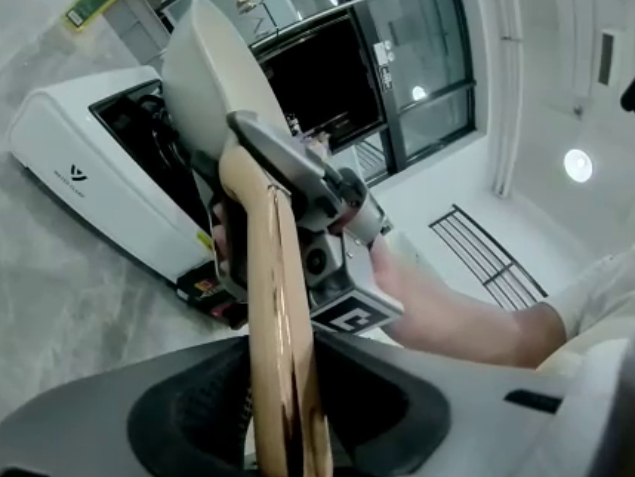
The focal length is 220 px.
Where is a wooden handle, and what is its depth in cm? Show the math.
Location: (271, 289)
Endpoints: (250, 331), (310, 323)
Span in the image = sqrt((310 - 250)^2 + (331 - 323)^2) = 61 px
Physical span: about 2.8 cm
Depth = focal length * physical span / span in the image = 220 * 2.8 / 61 = 10.1 cm
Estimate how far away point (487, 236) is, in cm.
303.1
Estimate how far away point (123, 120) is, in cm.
16.8
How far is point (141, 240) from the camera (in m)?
0.192
